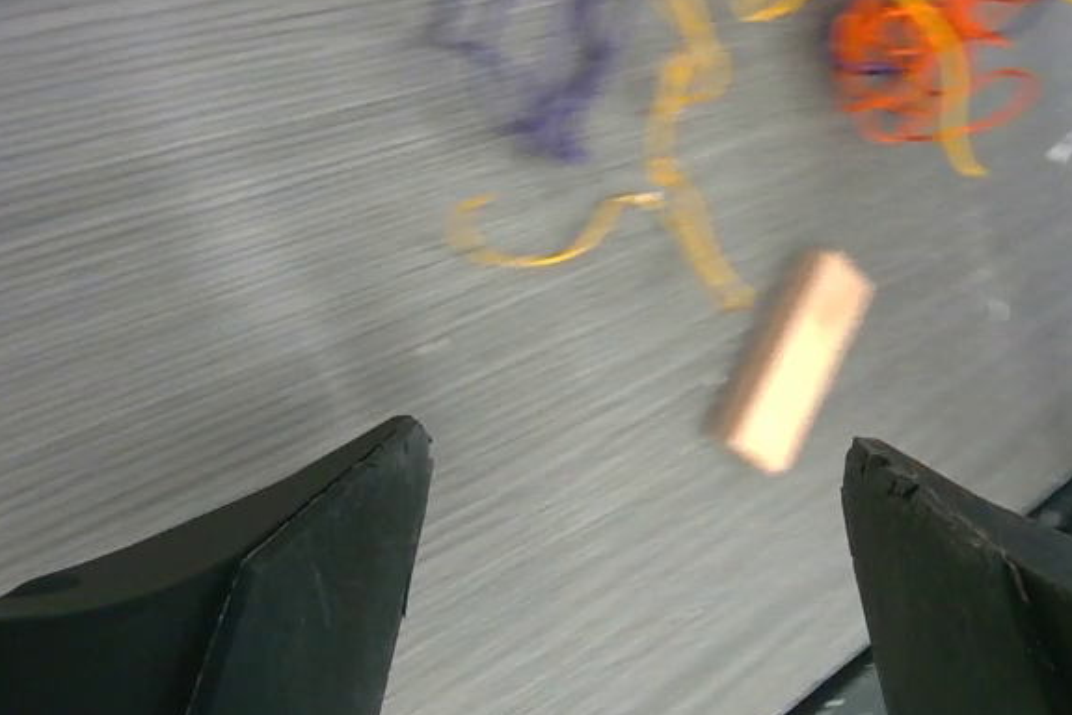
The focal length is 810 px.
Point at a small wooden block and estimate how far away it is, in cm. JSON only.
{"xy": [784, 377], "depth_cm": 26.4}
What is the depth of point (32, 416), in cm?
16.6
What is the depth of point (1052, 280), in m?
0.371
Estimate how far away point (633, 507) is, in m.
0.251
